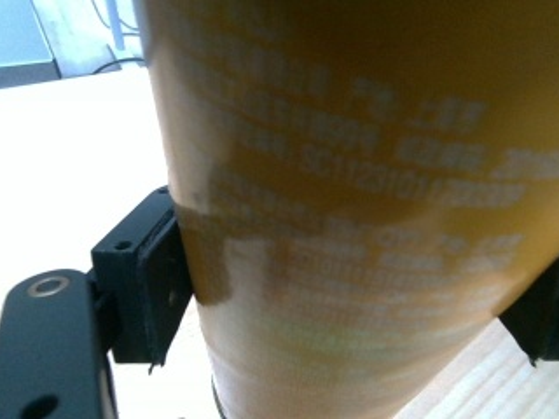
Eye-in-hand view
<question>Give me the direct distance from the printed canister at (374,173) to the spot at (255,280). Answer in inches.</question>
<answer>1.2</answer>
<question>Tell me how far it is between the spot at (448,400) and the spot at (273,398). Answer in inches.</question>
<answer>5.5</answer>
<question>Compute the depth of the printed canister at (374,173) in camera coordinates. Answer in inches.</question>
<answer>1.8</answer>
